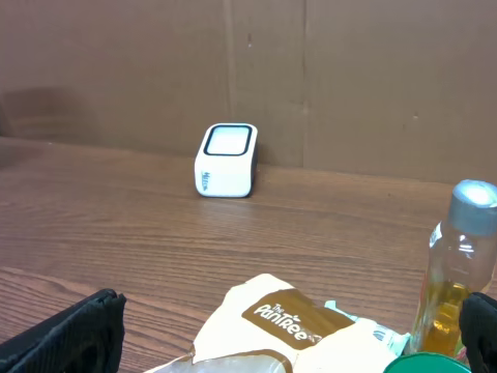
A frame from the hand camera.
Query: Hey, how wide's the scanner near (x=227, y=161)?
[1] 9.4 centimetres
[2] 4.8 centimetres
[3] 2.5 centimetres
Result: [1] 9.4 centimetres
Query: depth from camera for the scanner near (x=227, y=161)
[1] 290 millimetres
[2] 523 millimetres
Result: [2] 523 millimetres
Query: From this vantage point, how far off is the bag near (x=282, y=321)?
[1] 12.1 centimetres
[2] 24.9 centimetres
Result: [2] 24.9 centimetres
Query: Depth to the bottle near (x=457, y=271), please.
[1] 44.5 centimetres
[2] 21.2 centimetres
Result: [2] 21.2 centimetres
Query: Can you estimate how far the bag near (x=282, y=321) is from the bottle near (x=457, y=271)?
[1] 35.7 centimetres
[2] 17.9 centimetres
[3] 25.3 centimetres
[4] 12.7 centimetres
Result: [4] 12.7 centimetres
